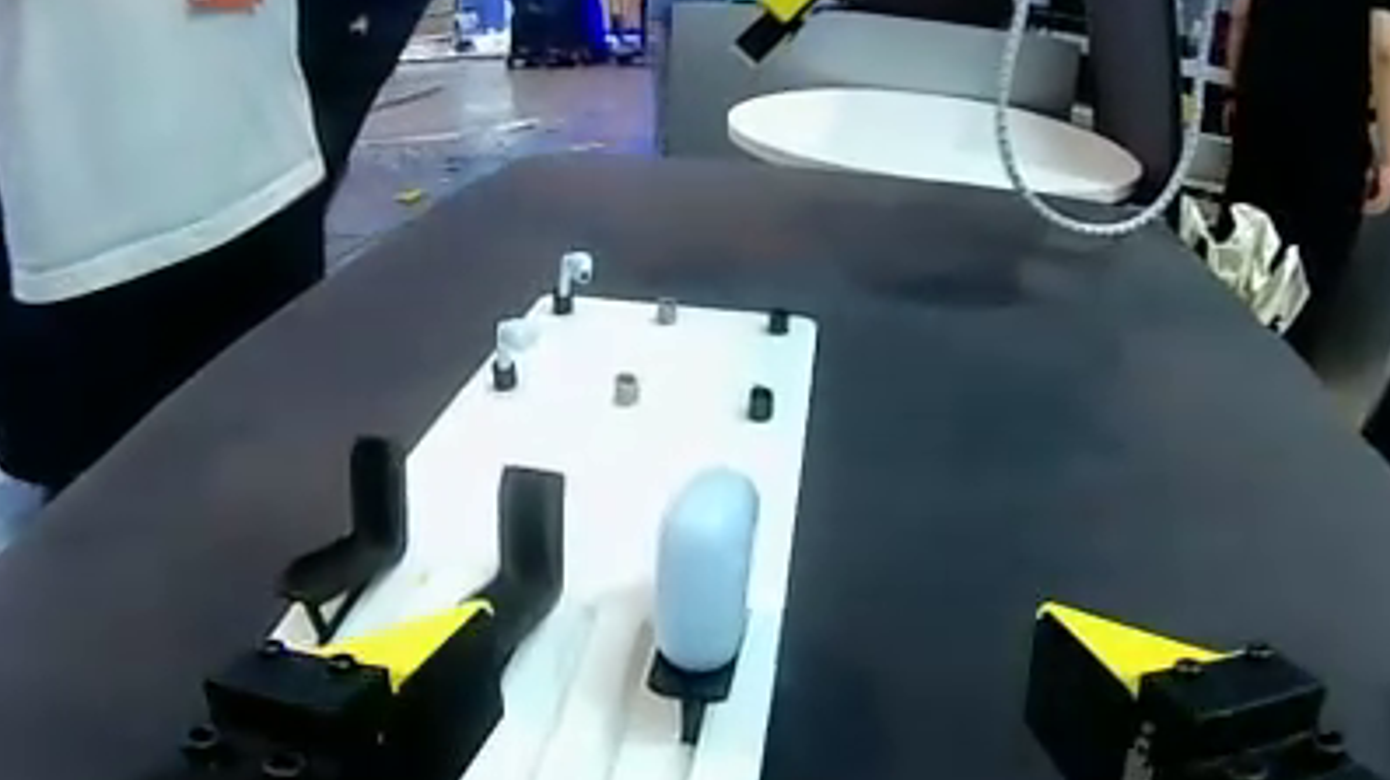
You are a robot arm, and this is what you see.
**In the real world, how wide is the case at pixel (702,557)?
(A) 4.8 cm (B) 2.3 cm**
B

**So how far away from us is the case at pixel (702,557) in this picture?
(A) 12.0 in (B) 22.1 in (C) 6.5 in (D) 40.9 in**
C

